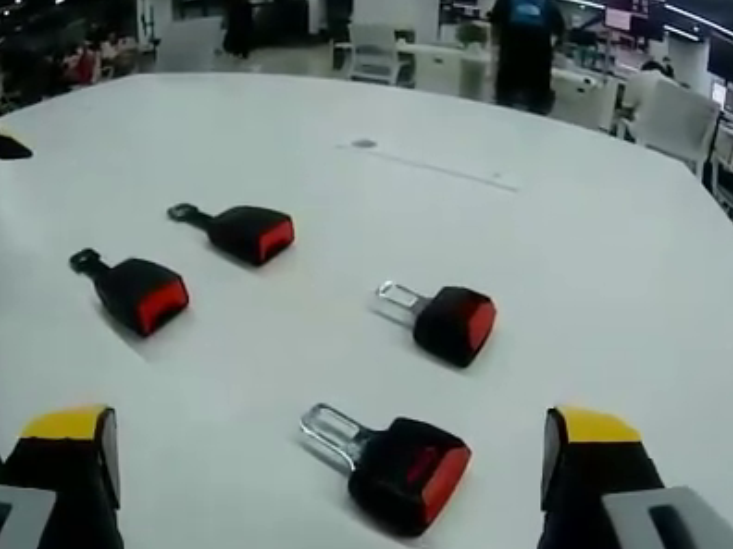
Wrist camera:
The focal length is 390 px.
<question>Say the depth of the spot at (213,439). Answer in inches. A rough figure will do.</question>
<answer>8 in</answer>
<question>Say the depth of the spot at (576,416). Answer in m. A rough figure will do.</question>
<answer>0.08 m</answer>
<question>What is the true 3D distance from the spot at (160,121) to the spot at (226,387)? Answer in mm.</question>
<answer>770 mm</answer>
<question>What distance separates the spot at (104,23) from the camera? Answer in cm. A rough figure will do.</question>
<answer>407 cm</answer>
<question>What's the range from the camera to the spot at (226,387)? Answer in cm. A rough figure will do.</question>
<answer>22 cm</answer>
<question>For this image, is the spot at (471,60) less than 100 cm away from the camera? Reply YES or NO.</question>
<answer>NO</answer>
